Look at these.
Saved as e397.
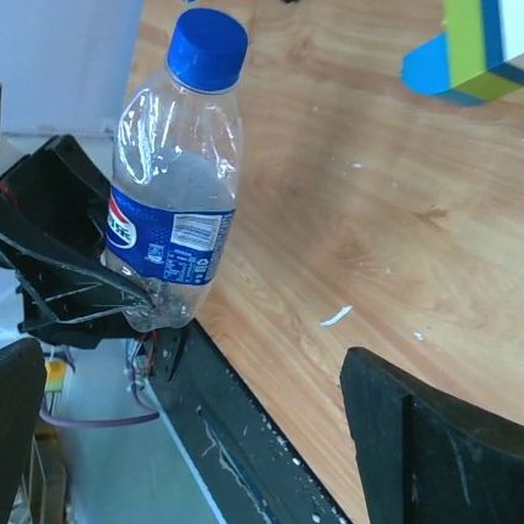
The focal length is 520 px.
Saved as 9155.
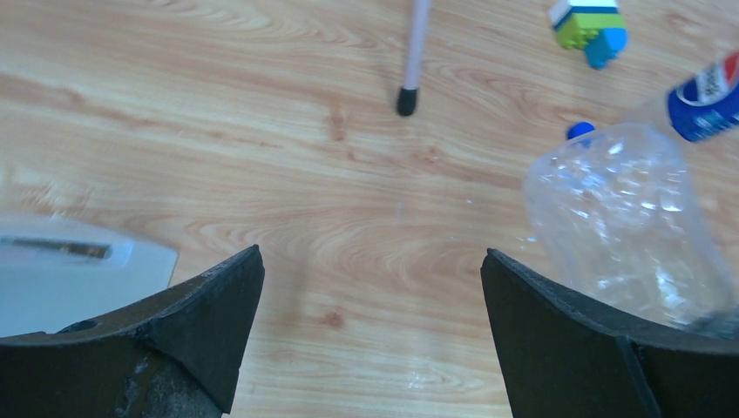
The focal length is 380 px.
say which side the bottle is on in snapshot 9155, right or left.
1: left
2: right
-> 2
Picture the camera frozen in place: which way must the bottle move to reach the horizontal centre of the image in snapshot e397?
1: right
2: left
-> 1
